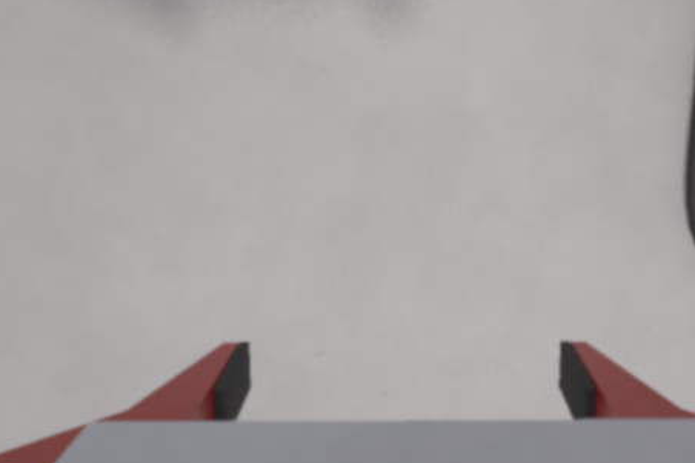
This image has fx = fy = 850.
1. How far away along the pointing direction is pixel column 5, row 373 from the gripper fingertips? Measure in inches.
6.7 inches ahead.
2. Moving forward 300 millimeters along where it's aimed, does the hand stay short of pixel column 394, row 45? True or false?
false
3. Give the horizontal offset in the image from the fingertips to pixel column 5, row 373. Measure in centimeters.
Best guess: 16.0 centimeters to the left.
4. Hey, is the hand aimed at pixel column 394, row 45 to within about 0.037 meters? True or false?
false
